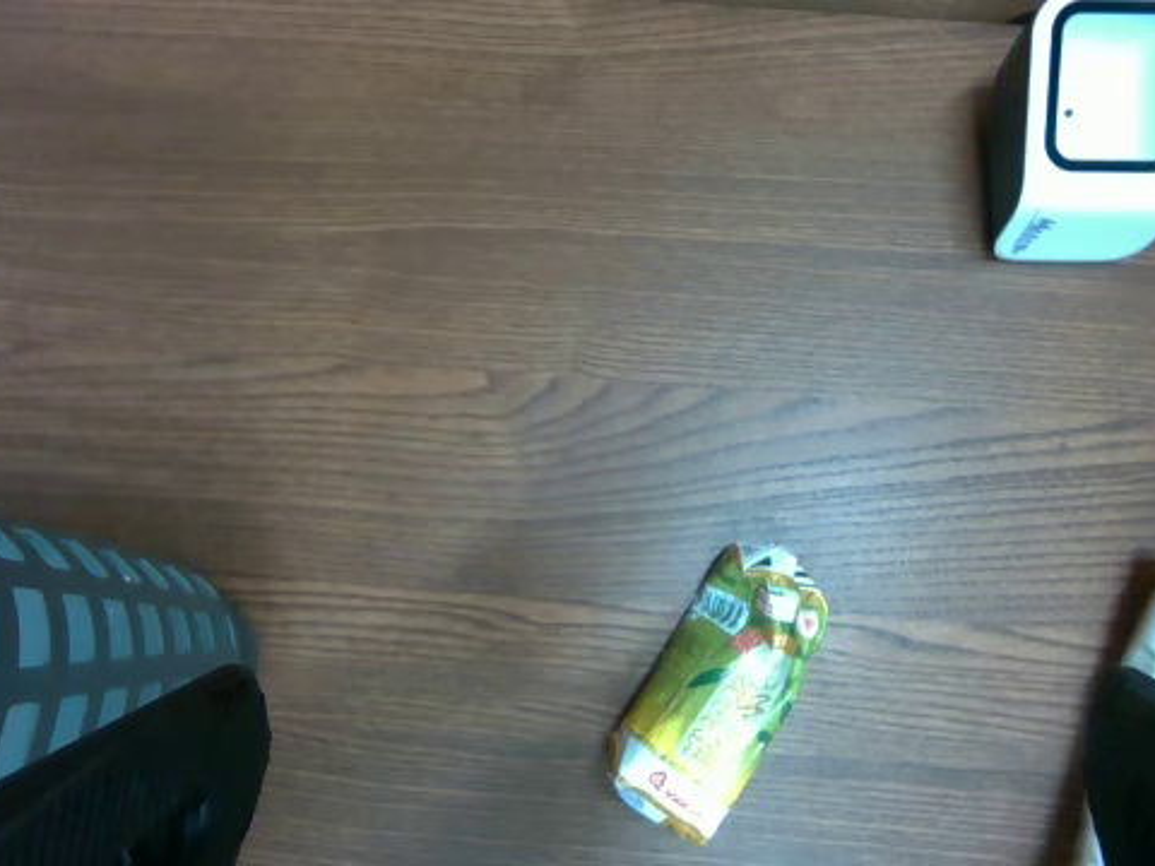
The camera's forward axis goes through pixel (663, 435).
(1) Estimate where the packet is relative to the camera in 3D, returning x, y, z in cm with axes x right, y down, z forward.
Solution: (2.4, 12.2, 36.3)
